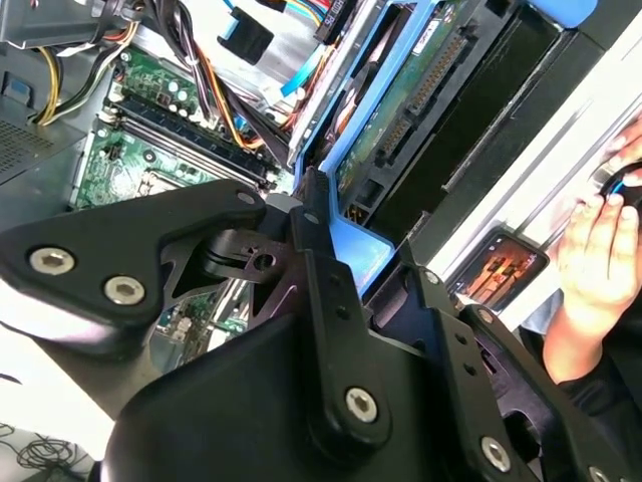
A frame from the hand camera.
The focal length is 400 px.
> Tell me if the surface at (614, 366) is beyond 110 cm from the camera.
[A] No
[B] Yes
A
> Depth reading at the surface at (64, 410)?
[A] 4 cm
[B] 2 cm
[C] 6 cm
C
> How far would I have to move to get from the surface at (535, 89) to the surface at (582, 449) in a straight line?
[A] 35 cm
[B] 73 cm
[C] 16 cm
C
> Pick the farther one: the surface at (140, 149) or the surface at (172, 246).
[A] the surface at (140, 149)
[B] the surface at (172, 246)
A
